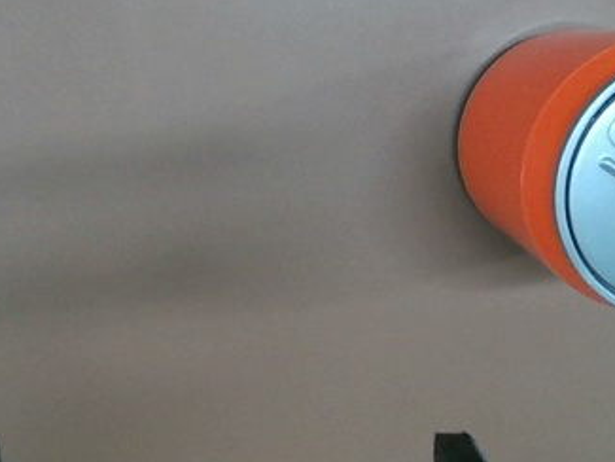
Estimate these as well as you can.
Operator: What's the distance from my viewpoint to the spot at pixel (369, 392)?
1) 67.1 cm
2) 22.0 cm
3) 12.6 cm
4) 38.4 cm
Robot: 1
Operator: What's the distance from my viewpoint to the spot at pixel (394, 349)?
1) 135.1 cm
2) 66.1 cm
Robot: 2
Operator: What's the distance from my viewpoint to the spot at pixel (527, 302)?
1) 65.3 cm
2) 185.1 cm
3) 311.5 cm
4) 109.9 cm
Robot: 1
Operator: What's the distance from my viewpoint to the spot at pixel (375, 360)?
1) 66.3 cm
2) 365.3 cm
3) 117.1 cm
4) 206.8 cm
Robot: 1
Operator: What's the distance from my viewpoint to the spot at pixel (483, 411)?
1) 34.1 cm
2) 68.0 cm
3) 17.1 cm
4) 135.7 cm
Robot: 2
Operator: What's the distance from my viewpoint to the spot at pixel (63, 159)?
1) 41.0 cm
2) 60.3 cm
Robot: 2
Operator: What's the z-distance of the spot at pixel (139, 247) from the camera?
1) 113.2 cm
2) 62.6 cm
3) 34.6 cm
Robot: 2
